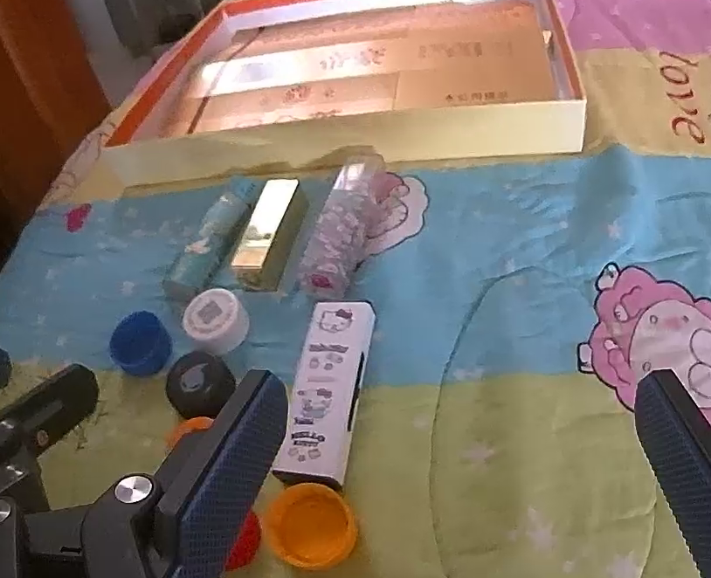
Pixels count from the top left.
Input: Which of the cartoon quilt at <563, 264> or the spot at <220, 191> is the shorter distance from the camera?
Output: the cartoon quilt at <563, 264>
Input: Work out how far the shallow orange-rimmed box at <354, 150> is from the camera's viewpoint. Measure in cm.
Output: 29.1 cm
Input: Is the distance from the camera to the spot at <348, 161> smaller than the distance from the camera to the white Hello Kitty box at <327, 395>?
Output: no
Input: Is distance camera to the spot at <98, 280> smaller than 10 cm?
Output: no
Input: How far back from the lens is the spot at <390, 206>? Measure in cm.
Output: 27.0 cm
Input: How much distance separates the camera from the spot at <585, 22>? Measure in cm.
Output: 36.3 cm
